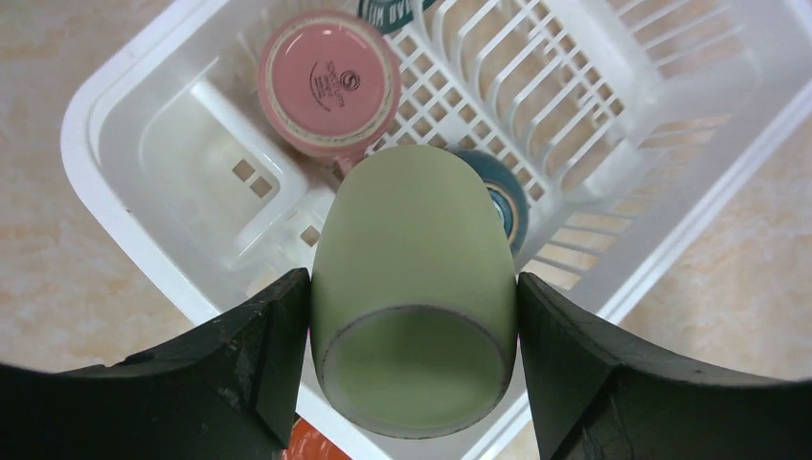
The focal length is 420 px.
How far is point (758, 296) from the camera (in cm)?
47.1
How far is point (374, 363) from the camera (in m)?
0.116
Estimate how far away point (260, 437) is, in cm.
9.6
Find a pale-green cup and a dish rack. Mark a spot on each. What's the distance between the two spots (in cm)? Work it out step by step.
Pale-green cup: pixel (412, 287), depth ≈ 11.2 cm
Dish rack: pixel (124, 105), depth ≈ 21.6 cm
Offset in the image plane ≈ 17.2 cm
Depth offset = 21.6 - 11.2 = 10.4 cm
Distance = sqrt(offset in the image plane^2 + depth offset^2) = sqrt(17.2^2 + 10.4^2) = 20.1 cm
